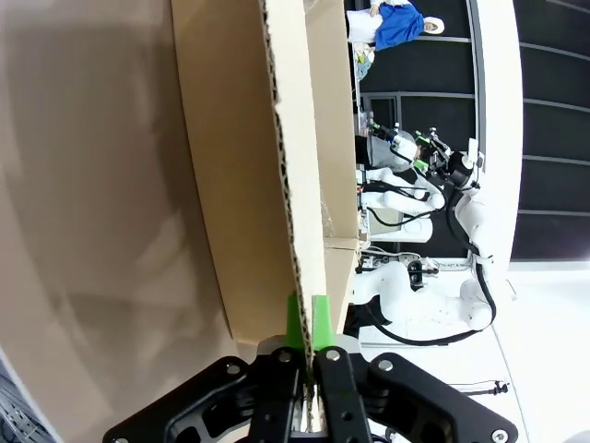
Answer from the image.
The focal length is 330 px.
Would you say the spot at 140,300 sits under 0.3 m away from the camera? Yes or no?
Yes
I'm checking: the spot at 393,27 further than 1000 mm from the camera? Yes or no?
Yes
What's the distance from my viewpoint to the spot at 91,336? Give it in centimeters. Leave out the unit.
14.1
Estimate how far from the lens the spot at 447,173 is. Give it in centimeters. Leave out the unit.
85.8
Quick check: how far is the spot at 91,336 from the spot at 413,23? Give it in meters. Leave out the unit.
3.497
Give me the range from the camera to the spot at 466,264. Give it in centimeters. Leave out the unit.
495.9
